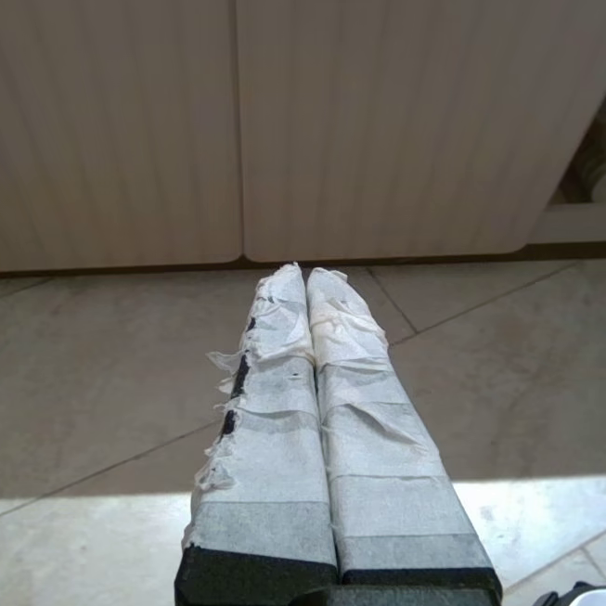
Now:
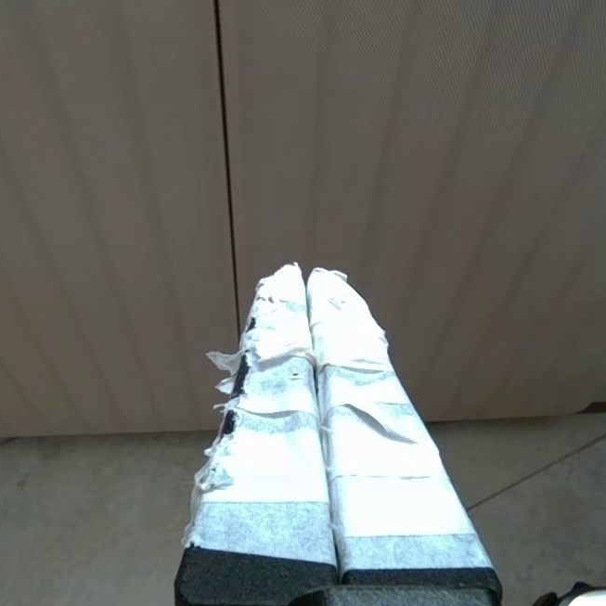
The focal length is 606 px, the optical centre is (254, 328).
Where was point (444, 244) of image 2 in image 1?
[392, 51]
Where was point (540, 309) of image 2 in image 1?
[474, 125]
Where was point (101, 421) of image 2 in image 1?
[123, 250]
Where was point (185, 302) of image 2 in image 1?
[196, 109]
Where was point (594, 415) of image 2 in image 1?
[535, 262]
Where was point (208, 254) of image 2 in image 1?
[215, 58]
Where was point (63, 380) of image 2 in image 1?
[96, 199]
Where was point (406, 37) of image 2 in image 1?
out of view
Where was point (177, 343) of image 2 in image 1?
[189, 157]
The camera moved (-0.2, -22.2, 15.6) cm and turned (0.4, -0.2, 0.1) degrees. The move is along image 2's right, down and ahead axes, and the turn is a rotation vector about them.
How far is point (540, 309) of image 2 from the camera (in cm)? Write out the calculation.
In image 1: (474, 125)
Lens distortion: small
Without the rotation = (474, 125) rotated by (-0.4, 0.2, -0.1) degrees = (476, 129)
Parallax in y = 129 - 309 = -180 px
Pixels from centre = 129 - 328 = -199 px
Depth = (focal length × move down - pixels from centre × move ahead) / parallax = (606 × (-22.2) - (-199) × 15.6) / (-180) = (-13453.2 - (-3104.4)) / (-180) = -10348.8 / (-180) = 57.5 cm
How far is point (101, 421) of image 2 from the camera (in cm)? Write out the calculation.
In image 1: (123, 250)
Lens distortion: small
Without the rotation = (123, 250) rotated by (-0.4, 0.2, -0.1) degrees = (125, 255)
Parallax in y = 255 - 421 = -166 px
Pixels from centre = 255 - 328 = -73 px
Depth = (focal length × move down - pixels from centre × move ahead) / parallax = (606 × (-22.2) - (-73) × 15.6) / (-166) = (-13453.2 - (-1138.8)) / (-166) = -12314.4 / (-166) = 74.2 cm
